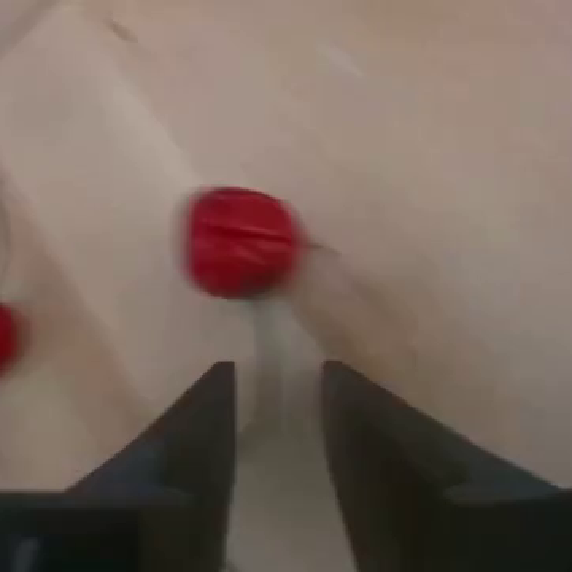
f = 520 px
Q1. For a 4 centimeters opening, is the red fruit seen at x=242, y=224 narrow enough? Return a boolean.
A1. true

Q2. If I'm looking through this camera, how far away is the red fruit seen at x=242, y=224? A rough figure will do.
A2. 10 centimeters

